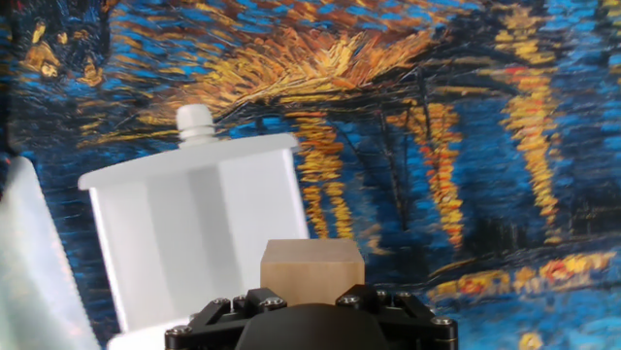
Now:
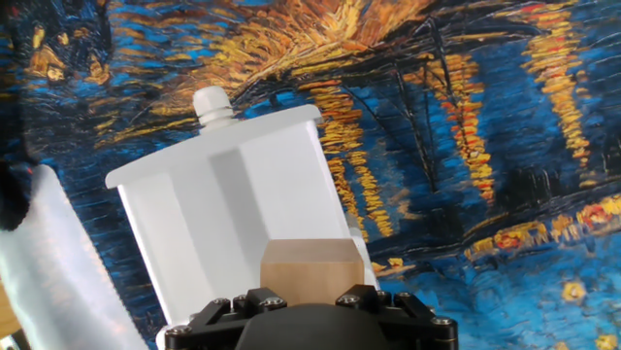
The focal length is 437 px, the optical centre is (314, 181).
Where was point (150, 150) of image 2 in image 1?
[132, 156]
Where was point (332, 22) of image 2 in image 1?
[325, 58]
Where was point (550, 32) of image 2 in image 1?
[530, 94]
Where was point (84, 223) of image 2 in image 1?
[56, 220]
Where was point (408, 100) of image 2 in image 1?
[388, 140]
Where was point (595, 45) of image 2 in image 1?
[570, 111]
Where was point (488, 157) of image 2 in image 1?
[460, 203]
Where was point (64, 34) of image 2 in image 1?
[64, 34]
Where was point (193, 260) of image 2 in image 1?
[157, 270]
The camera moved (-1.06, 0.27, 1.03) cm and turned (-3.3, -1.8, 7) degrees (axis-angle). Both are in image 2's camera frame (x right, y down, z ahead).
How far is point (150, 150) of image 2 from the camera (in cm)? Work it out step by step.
Match in image 1: (132, 156)
Lens distortion: small
Corrected for the turn = (132, 156) rotated by (3.3, 1.8, -7) degrees = (144, 153)
Disparity in x = 144 - 150 = -6 px, too small to triangulate
Depth by eye ~ 50.8 cm
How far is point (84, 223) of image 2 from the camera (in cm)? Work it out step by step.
Match in image 1: (56, 220)
Lens distortion: small
Corrected for the turn = (56, 220) rotated by (3.3, 1.8, -7) degrees = (80, 224)
Disparity in x = 80 - 84 = -4 px, too small to triangulate
Depth by eye ~ 52.0 cm
